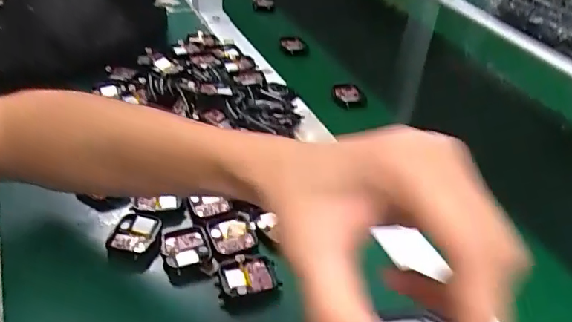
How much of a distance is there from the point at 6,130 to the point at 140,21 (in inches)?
16.91

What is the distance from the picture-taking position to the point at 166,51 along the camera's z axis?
2.419 feet

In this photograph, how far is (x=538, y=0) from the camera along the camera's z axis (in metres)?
0.84

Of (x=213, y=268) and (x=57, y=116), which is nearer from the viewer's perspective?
(x=57, y=116)

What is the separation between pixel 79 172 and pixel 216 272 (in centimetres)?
13.3

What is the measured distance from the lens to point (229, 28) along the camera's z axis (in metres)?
0.84

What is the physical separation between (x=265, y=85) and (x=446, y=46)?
48.8 centimetres

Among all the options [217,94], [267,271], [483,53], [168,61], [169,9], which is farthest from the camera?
[483,53]

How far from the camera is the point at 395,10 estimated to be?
1.30 metres

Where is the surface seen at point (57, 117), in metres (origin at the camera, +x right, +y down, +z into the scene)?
(-0.161, -0.031, 0.374)

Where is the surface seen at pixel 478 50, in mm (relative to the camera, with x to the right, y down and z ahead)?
(352, -202, 976)

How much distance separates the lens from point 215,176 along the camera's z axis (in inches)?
12.05

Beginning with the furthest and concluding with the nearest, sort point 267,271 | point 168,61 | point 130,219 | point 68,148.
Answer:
point 168,61 > point 130,219 > point 267,271 > point 68,148

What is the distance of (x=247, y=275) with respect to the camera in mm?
427

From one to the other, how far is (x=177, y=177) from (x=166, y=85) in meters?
0.32

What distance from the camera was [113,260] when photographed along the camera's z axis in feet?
1.46

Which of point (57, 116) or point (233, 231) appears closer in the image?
point (57, 116)

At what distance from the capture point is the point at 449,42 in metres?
0.99

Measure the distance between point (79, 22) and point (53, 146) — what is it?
0.32m

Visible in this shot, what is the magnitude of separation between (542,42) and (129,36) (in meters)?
0.65

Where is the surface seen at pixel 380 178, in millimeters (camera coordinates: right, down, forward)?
(40, 7, 223)

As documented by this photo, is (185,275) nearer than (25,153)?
No

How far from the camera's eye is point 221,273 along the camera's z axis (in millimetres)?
428
